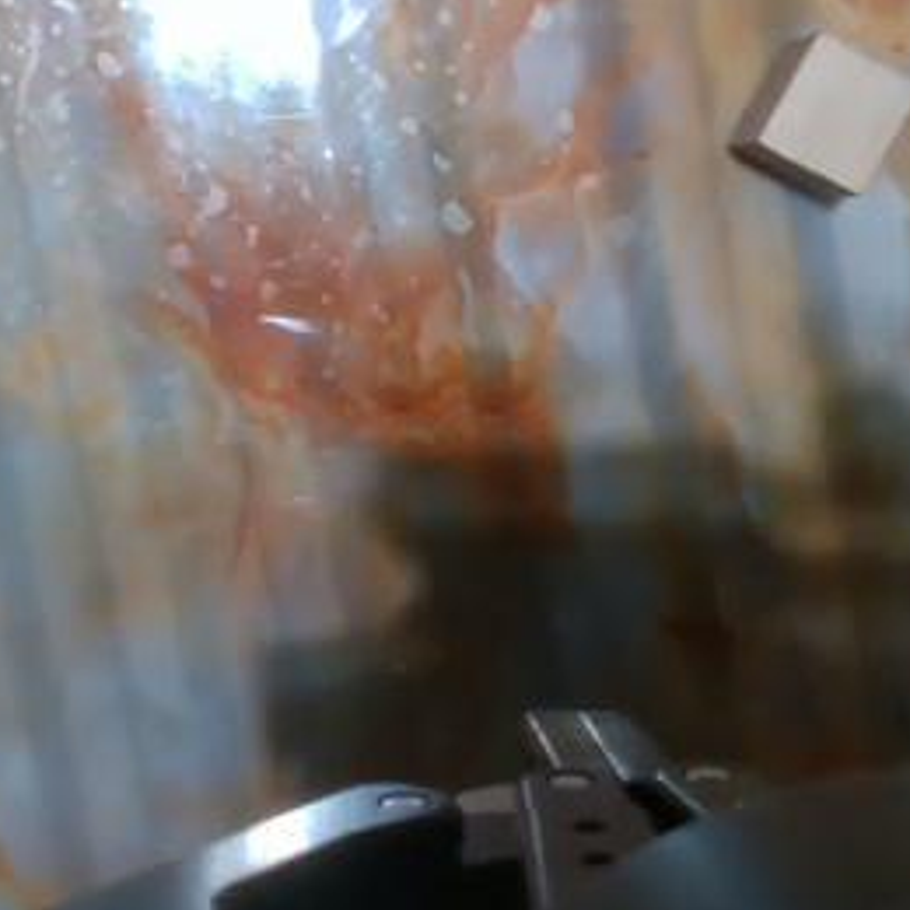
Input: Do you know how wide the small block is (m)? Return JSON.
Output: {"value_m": 0.035}
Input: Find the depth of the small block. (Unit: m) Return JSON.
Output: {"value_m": 0.389}
